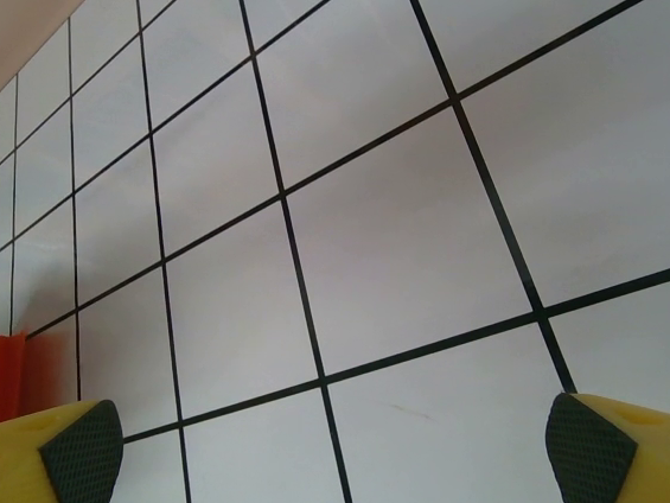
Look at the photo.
The distance from the camera to the spot at x=18, y=198 is forty-three centimetres.
Along the camera's viewing axis, the spot at x=408, y=164 is twenty-two centimetres out.
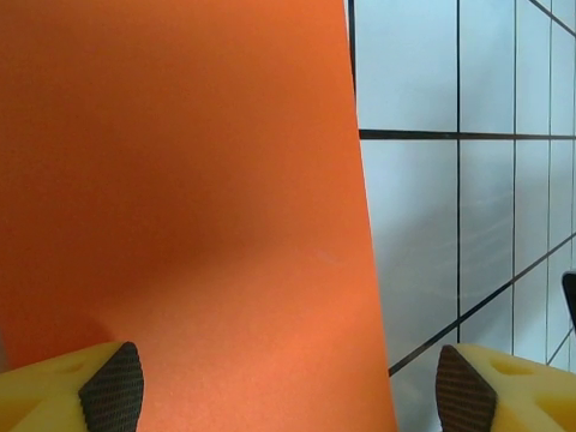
The distance from the camera to the spot at x=131, y=0 is nine centimetres.
Along the camera's viewing axis, the spot at x=375, y=34 is eighteen centimetres out.
